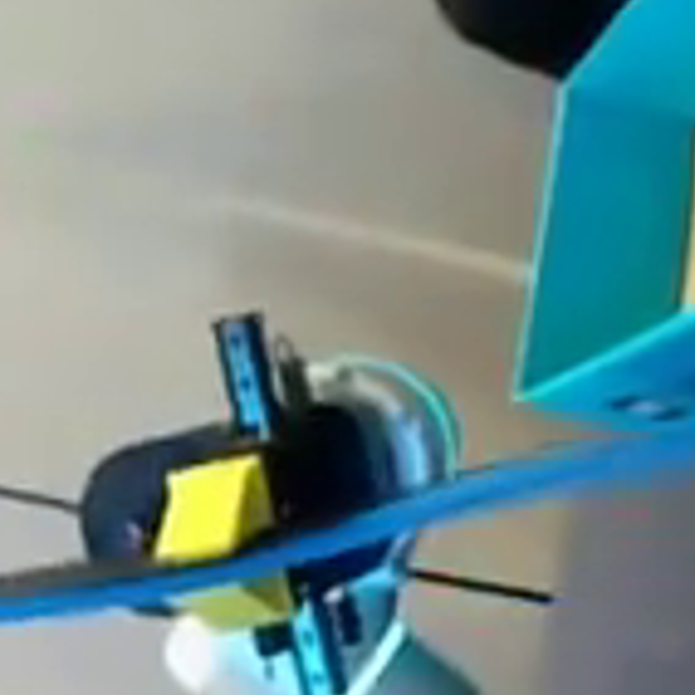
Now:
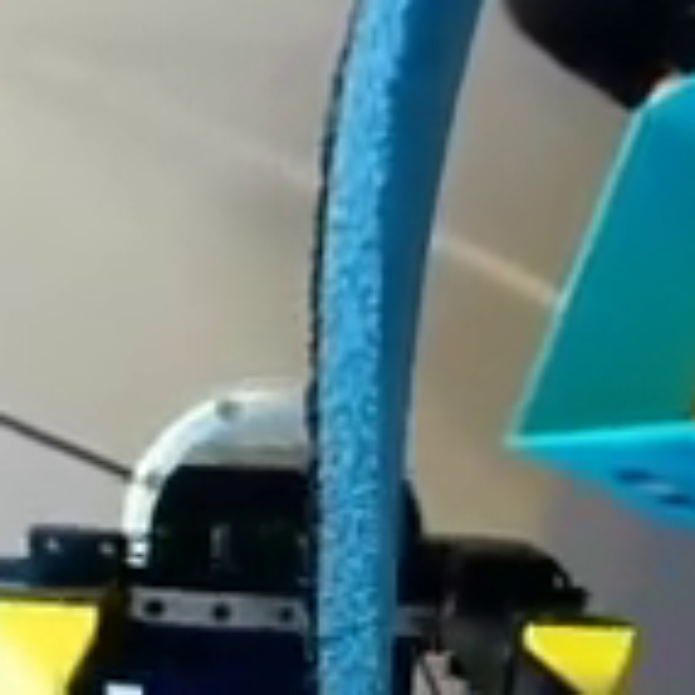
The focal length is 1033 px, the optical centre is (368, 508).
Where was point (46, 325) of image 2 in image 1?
[85, 411]
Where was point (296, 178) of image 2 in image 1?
[280, 219]
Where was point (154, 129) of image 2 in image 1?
[145, 209]
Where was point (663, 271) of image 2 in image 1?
[616, 221]
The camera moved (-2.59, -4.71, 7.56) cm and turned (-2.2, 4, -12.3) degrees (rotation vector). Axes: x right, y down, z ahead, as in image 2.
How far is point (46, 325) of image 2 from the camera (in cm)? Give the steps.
In image 1: (85, 411)
Lens distortion: too large to triangulate
Estimated depth ≈ 165.6 cm
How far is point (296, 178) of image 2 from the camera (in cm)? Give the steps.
In image 1: (280, 219)
Lens distortion: too large to triangulate
Estimated depth ≈ 184.5 cm
